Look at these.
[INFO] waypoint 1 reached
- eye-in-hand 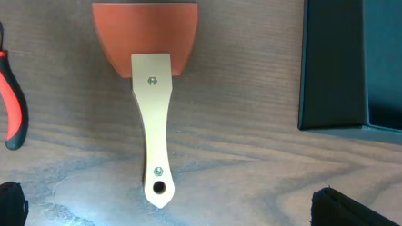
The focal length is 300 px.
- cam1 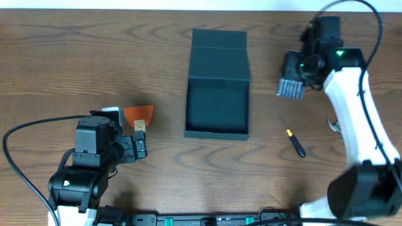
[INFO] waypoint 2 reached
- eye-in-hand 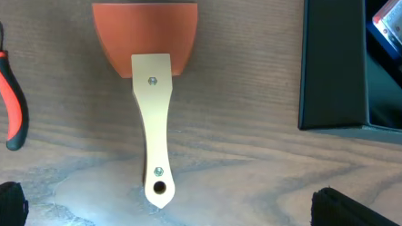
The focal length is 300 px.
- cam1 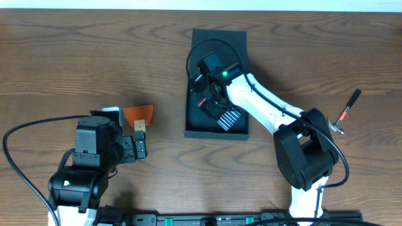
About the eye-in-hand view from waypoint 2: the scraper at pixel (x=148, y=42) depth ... 256 millimeters
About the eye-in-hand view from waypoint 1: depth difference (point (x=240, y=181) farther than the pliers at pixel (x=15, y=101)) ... 53 millimeters
